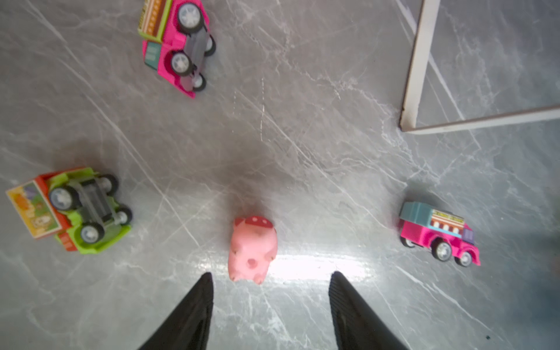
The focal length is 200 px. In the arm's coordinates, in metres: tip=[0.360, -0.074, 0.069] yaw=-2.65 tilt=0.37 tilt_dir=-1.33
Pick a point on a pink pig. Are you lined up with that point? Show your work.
Pink pig: pixel (253, 249)
Spot straight below the gripper: (266, 252)
Gap right in the image ≈ -0.008 m
Gap up in the image ≈ 0.002 m
Image right, in the arm's axes = (cos(yaw), sin(yaw)) = (cos(-2.65), sin(-2.65)) = (-0.882, -0.472)
Image up, in the arm's axes = (-sin(yaw), cos(yaw)) = (0.472, -0.882)
Move = gap right * image right + gap up * image up = -0.008 * (-0.882, -0.472) + 0.002 * (0.472, -0.882) = (0.008, 0.002) m
Goal = tip + move = (0.360, -0.074) + (0.008, 0.002) = (0.368, -0.072) m
Length of the move = sqrt(0.008^2 + 0.002^2) = 0.008 m
Lined up (within 0.02 m)? 0.008 < 0.02, so yes
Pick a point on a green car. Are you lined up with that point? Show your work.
Green car: pixel (80, 190)
Spot straight below the gripper: (266, 252)
Gap right in the image ≈ -0.105 m
Gap up in the image ≈ 0.038 m
Image right, in the arm's axes = (cos(yaw), sin(yaw)) = (cos(-2.65), sin(-2.65)) = (-0.882, -0.472)
Image up, in the arm's axes = (-sin(yaw), cos(yaw)) = (0.472, -0.882)
Move = gap right * image right + gap up * image up = -0.105 * (-0.882, -0.472) + 0.038 * (0.472, -0.882) = (0.111, 0.016) m
Goal = tip + move = (0.360, -0.074) + (0.111, 0.016) = (0.471, -0.058) m
Length of the move = sqrt(0.111^2 + 0.016^2) = 0.112 m
Lined up (within 0.02 m)? 0.112 >= 0.02, so no
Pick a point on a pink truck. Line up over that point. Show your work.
Pink truck: pixel (434, 229)
Spot straight below the gripper: (266, 252)
Gap right in the image ≈ 0.118 m
Gap up in the image ≈ 0.008 m
Image right, in the arm's axes = (cos(yaw), sin(yaw)) = (cos(-2.65), sin(-2.65)) = (-0.882, -0.472)
Image up, in the arm's axes = (-sin(yaw), cos(yaw)) = (0.472, -0.882)
Move = gap right * image right + gap up * image up = 0.118 * (-0.882, -0.472) + 0.008 * (0.472, -0.882) = (-0.100, -0.063) m
Goal = tip + move = (0.360, -0.074) + (-0.100, -0.063) = (0.260, -0.137) m
Length of the move = sqrt((-0.100)^2 + (-0.063)^2) = 0.118 m
Lined up before the move (within 0.02 m)? 0.118 >= 0.02, so no
